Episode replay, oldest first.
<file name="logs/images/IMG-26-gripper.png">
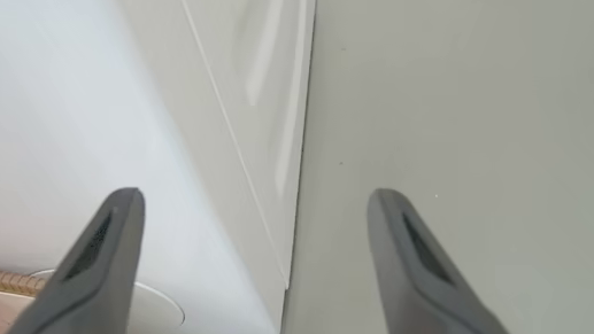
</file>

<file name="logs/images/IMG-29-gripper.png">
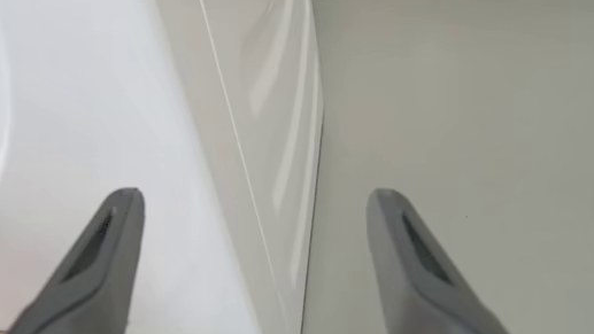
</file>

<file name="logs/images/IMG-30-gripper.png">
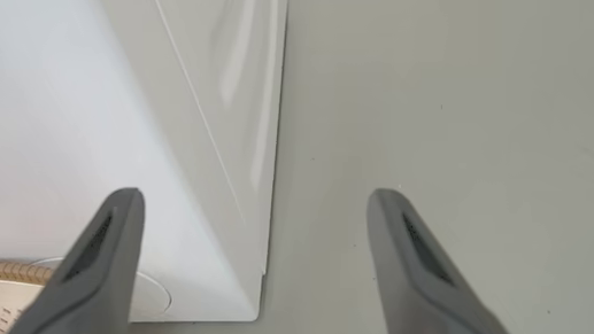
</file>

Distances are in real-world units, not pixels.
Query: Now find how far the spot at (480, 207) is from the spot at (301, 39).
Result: 28.7 centimeters
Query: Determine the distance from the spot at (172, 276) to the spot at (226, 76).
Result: 13.9 centimeters
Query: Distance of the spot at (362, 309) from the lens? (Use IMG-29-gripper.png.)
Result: 55.0 centimeters
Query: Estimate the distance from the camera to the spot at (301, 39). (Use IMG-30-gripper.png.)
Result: 65.4 centimeters
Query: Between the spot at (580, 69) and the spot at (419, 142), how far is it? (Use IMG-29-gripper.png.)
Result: 24.2 centimeters
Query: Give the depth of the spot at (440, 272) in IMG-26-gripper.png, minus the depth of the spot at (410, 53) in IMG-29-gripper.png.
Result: -74.9 centimeters
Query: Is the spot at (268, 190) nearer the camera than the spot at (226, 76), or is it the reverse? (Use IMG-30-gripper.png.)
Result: The spot at (226, 76)
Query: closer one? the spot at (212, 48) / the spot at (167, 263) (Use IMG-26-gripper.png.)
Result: The spot at (212, 48)
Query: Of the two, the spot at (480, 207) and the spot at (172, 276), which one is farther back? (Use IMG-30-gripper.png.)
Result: The spot at (480, 207)
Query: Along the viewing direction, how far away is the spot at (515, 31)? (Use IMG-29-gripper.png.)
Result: 82.9 centimeters
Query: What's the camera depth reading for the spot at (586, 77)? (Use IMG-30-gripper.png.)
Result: 54.6 centimeters
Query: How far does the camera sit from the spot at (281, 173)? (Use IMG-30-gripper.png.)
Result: 53.8 centimeters
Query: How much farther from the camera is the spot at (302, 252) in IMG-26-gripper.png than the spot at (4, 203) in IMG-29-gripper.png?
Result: 15.1 centimeters
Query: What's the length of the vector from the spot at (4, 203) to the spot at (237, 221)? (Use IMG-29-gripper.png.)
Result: 13.5 centimeters
